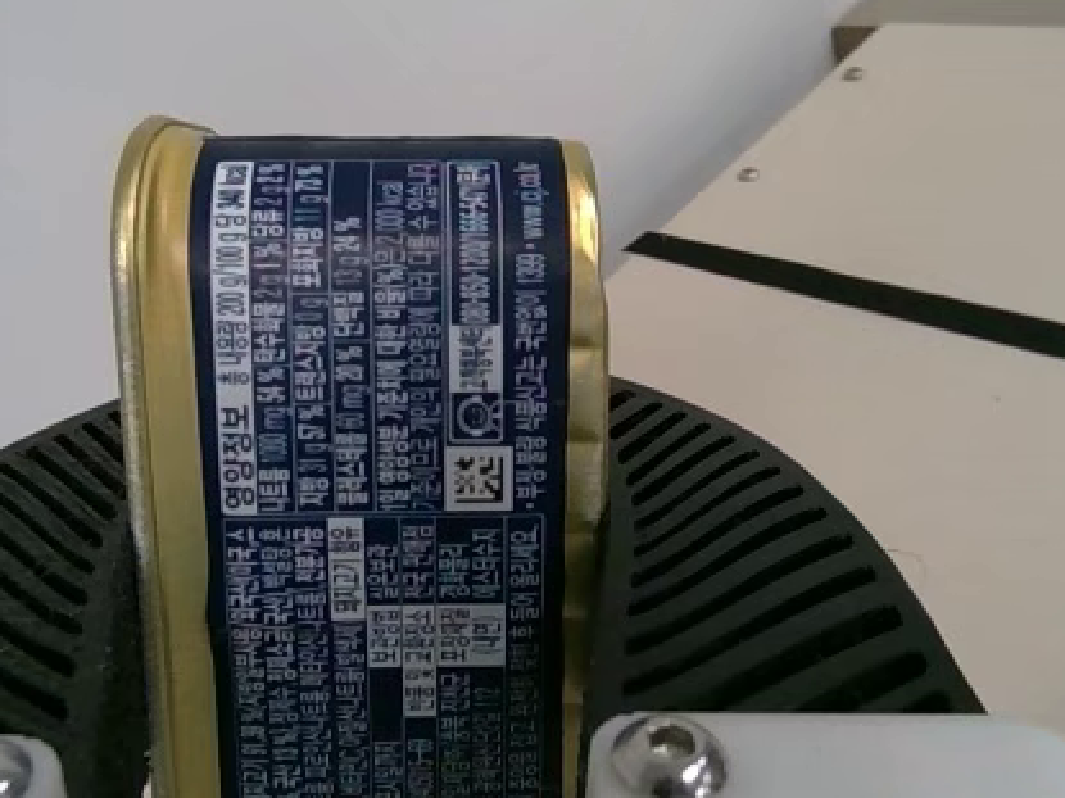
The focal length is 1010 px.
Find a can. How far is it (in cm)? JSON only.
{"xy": [363, 322], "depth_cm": 9.7}
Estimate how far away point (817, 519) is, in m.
0.101
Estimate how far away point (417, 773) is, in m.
0.106
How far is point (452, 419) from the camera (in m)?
0.099
